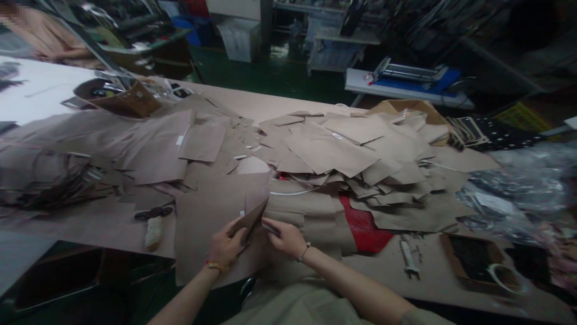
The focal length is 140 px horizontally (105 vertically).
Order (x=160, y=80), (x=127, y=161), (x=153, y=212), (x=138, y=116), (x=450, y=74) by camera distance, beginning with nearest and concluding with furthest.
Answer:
(x=153, y=212)
(x=127, y=161)
(x=138, y=116)
(x=160, y=80)
(x=450, y=74)

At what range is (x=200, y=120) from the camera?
709 millimetres

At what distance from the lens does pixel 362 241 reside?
50.3cm

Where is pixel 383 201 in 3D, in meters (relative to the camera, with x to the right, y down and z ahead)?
(0.387, 0.195, 0.545)

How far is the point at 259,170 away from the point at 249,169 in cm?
4.8

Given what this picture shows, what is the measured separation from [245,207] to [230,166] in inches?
9.61

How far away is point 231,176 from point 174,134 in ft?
1.188

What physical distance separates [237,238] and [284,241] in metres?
0.127

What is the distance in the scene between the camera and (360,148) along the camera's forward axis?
0.601 metres

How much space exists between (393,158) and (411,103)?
684mm

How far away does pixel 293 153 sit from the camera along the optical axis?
2.262 ft

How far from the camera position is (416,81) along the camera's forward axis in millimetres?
1378

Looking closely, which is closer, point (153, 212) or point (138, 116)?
point (153, 212)

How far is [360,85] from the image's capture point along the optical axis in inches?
53.71

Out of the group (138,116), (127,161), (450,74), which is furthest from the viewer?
(450,74)

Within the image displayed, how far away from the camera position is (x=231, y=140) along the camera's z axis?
2.218ft

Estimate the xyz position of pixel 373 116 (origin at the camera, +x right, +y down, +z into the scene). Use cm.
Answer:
(48.1, -32.1, 75.0)

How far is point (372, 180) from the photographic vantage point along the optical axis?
0.557 metres

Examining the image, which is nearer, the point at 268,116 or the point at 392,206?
the point at 392,206

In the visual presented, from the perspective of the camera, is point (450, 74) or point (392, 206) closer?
point (392, 206)

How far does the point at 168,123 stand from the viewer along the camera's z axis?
68.3 centimetres

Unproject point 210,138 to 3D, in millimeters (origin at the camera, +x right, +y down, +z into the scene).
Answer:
(-319, -143, 638)

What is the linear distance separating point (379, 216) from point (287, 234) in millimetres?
399
